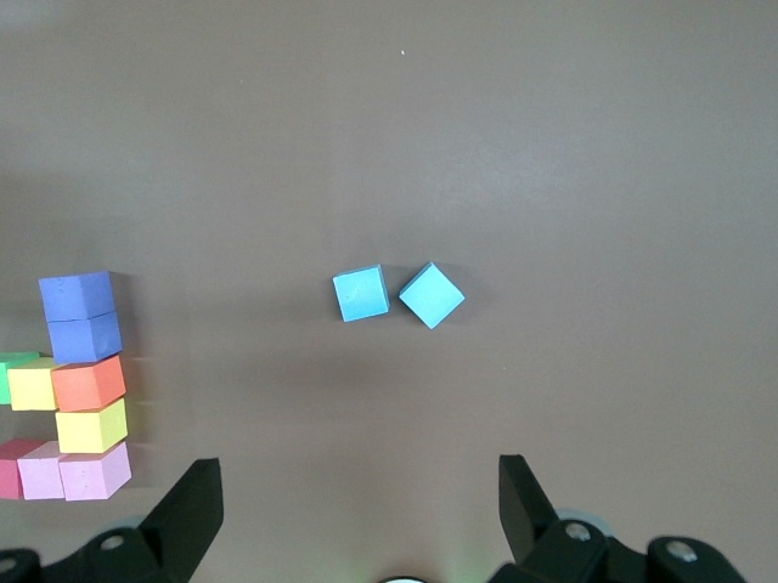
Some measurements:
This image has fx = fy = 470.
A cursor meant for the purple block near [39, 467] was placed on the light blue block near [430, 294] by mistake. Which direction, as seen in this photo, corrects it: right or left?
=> left
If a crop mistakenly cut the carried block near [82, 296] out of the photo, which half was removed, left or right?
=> left
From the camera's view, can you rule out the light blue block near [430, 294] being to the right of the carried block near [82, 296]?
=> no
